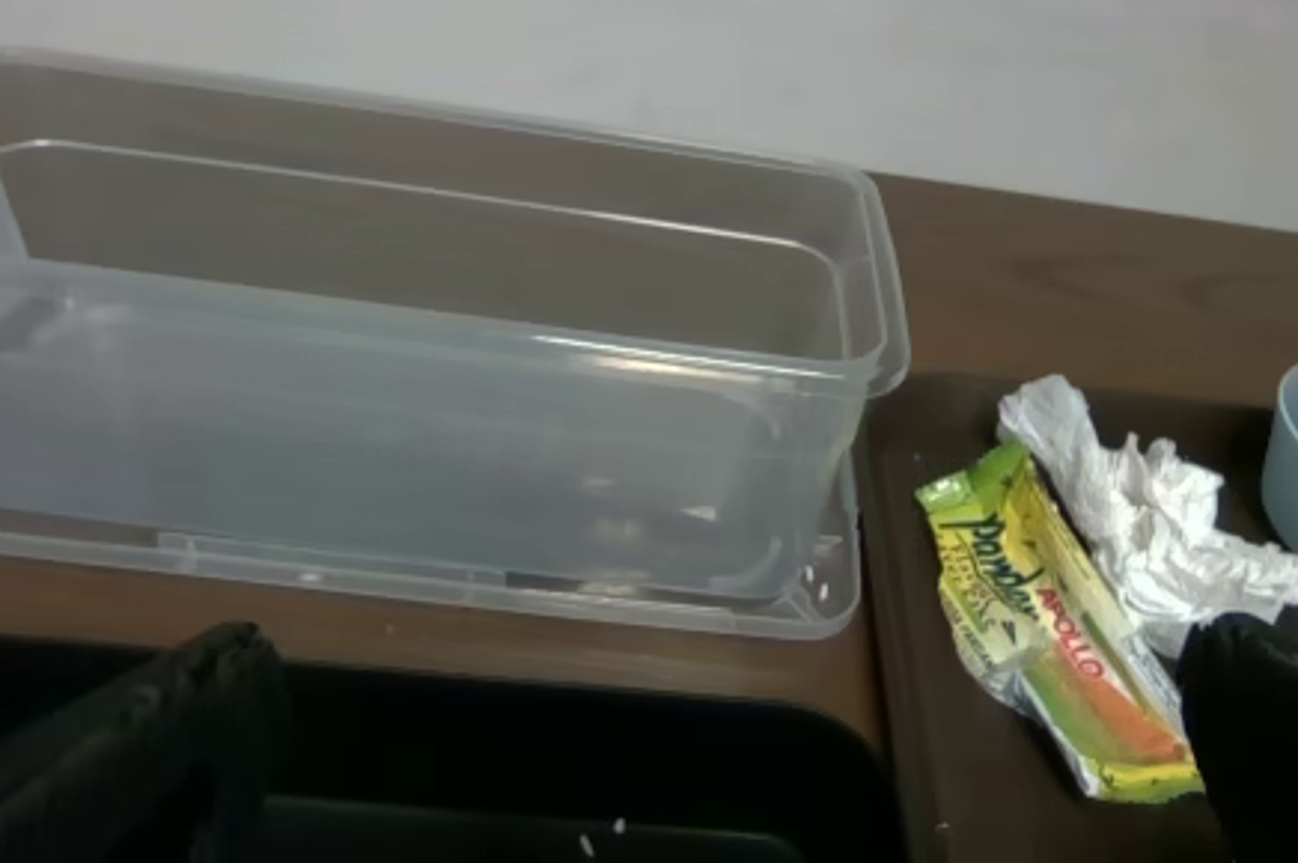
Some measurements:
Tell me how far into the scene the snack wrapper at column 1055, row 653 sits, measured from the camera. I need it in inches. Maybe 11.7 inches.
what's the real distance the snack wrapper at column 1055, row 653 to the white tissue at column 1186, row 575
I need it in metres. I'd say 0.057 metres.
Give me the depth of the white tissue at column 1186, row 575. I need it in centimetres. The white tissue at column 1186, row 575 sits about 31.6 centimetres away.
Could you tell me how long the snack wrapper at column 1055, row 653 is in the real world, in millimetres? Roughly 123 millimetres.
